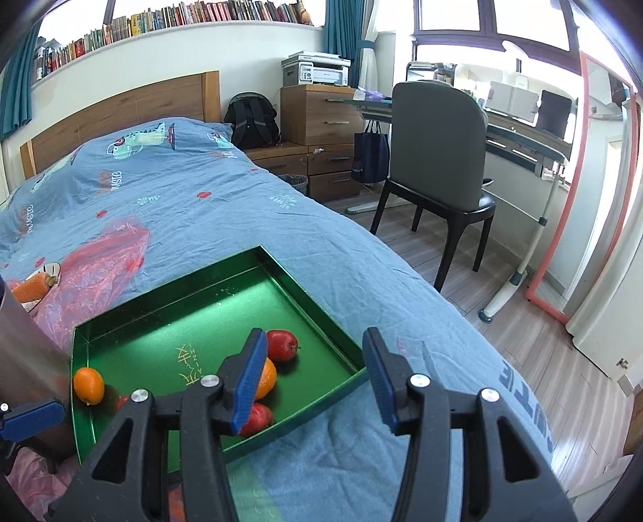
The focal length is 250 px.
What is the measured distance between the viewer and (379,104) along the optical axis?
1.014 metres

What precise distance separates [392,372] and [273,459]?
14.7 cm

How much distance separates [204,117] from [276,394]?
166.3cm

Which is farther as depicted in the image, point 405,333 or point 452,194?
point 452,194

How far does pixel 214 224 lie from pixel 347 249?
0.265 m

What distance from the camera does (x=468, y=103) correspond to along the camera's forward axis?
521mm

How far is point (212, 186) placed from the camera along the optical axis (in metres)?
0.641

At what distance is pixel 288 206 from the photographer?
0.515 meters

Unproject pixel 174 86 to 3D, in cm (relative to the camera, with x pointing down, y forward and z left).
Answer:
(-114.3, 103.5, 87.2)

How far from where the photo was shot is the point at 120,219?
19.28 inches

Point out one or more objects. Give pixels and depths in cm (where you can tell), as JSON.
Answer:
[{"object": "chair", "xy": [438, 161], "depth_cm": 73.3}, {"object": "red apple", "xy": [282, 345], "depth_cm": 21.3}, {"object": "carrot", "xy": [30, 289]}]

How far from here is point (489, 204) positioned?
833mm

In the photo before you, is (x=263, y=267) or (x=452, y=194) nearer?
(x=263, y=267)

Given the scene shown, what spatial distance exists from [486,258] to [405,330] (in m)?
1.372

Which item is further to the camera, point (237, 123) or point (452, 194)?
point (237, 123)

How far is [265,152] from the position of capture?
1328 millimetres

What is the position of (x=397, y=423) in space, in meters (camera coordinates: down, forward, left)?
(0.048, 0.063, -0.026)

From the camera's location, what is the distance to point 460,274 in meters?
1.117
